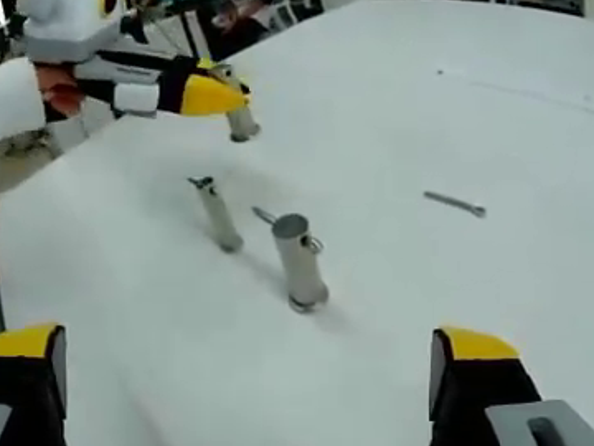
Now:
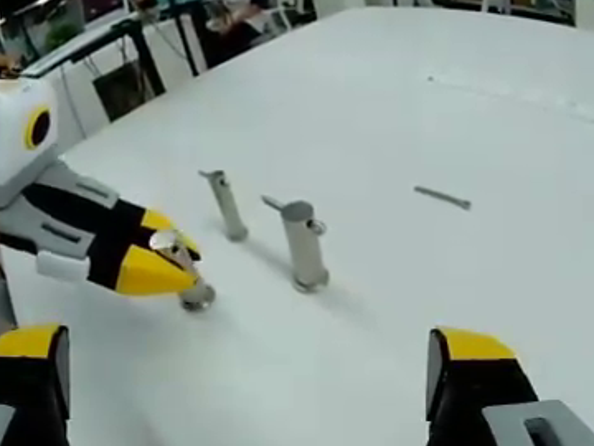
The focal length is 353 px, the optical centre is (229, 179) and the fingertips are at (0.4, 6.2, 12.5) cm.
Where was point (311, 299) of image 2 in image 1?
[308, 319]
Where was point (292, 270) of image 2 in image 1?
[288, 288]
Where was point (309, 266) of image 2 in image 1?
[306, 285]
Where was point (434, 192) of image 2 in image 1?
[445, 197]
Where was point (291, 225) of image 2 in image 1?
[283, 242]
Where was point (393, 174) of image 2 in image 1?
[400, 178]
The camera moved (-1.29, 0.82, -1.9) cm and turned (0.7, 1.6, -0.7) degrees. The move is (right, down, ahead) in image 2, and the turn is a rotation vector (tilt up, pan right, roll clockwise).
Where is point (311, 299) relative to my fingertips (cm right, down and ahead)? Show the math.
Match in image 1: (308, 319)
Lens distortion: large, but it mostly cancels out here
Without the rotation = (308, 319) rotated by (-0.7, -1.6, 0.7) degrees = (296, 324)
Disparity in y = 324 - 299 = 25 px
Pixels from centre = 324 - 179 = 145 px
Depth = (focal length * move down - pixels from centre * move ahead) / disparity = (353 * 0.82 - 145 * (-1.9)) / 25 = (289.46 - (-275.5)) / 25 = 564.96 / 25 = 22.6 cm
Right of the camera ~ 5.5 cm
Down from the camera ~ 8.2 cm
Offset = (right, down, depth) - fingertips = (5.5, 8.2, 22.6) - (0.4, 6.2, 12.5) = (5.1, 2.0, 10.1) cm
Between the fingers? no
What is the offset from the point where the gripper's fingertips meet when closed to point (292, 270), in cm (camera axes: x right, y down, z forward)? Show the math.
Match in image 1: (288, 288)
Lens distortion: small
Without the rotation = (288, 288) rotated by (-0.7, -1.6, 0.7) degrees = (277, 293)
Disparity in y = 293 - 270 = 23 px
Pixels from centre = 293 - 179 = 114 px
Depth = (focal length * move down - pixels from centre * move ahead) / disparity = (353 * 0.82 - 114 * (-1.9)) / 23 = (289.46 - (-216.6)) / 23 = 506.06 / 23 = 22.0 cm
Right of the camera ~ 4.1 cm
Down from the camera ~ 5.8 cm
Offset = (right, down, depth) - fingertips = (4.1, 5.8, 22.0) - (0.4, 6.2, 12.5) = (3.7, -0.4, 9.5) cm
Between the fingers? no
